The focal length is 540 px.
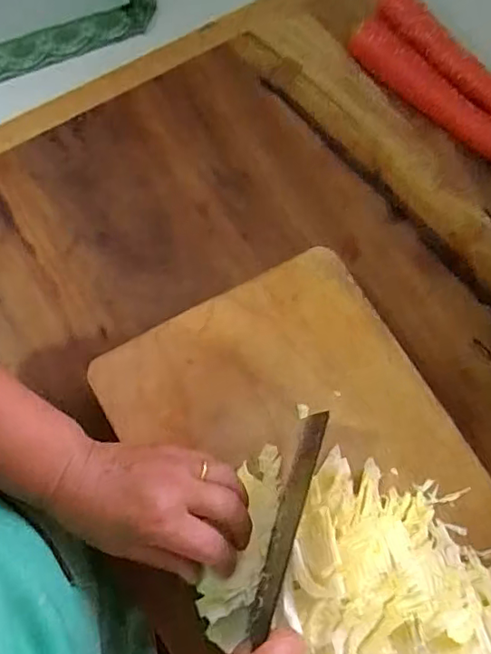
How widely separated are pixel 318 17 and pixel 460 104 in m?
0.18

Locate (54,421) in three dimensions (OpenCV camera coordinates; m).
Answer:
(-0.121, 0.060, 0.341)

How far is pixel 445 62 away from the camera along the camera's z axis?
0.58 m

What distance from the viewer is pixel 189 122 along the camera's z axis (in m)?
0.56

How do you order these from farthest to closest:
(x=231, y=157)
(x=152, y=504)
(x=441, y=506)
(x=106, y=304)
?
(x=231, y=157), (x=106, y=304), (x=441, y=506), (x=152, y=504)

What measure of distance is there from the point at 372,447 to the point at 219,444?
12.0 cm

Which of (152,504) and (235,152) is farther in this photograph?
(235,152)

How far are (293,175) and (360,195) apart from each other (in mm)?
73

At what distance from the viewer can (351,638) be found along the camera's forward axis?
1.098 feet

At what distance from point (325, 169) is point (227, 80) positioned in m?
0.14

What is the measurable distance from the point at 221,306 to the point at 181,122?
9.22 inches

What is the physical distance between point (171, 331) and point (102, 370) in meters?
0.06

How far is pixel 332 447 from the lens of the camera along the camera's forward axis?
0.41m

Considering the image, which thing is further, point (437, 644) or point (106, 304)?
point (106, 304)

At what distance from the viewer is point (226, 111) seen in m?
0.57

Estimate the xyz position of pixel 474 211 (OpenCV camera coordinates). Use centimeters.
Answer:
(23.4, -11.8, 55.2)

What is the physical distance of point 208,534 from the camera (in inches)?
12.98

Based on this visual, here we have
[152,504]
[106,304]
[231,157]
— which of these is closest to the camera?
[152,504]

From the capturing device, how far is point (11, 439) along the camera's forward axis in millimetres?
317

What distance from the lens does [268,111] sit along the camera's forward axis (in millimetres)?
582

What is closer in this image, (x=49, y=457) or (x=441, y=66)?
(x=49, y=457)

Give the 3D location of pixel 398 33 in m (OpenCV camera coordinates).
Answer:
(0.160, -0.308, 0.570)

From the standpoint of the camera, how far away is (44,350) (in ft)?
1.58
